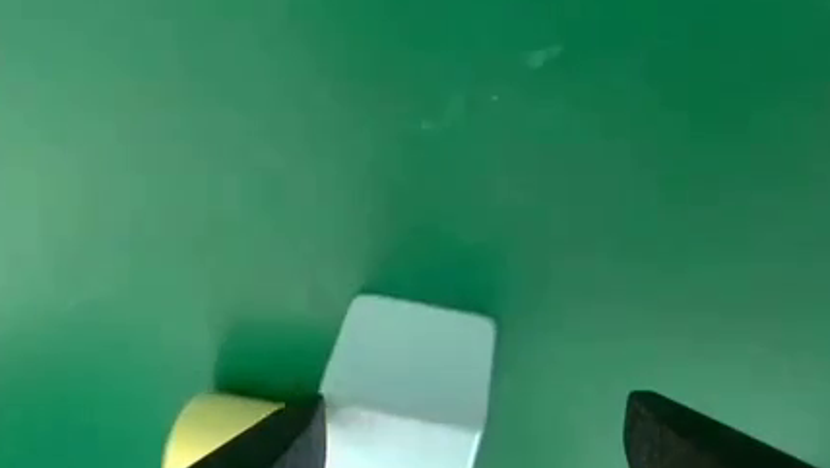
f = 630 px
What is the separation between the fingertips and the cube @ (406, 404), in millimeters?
13 millimetres
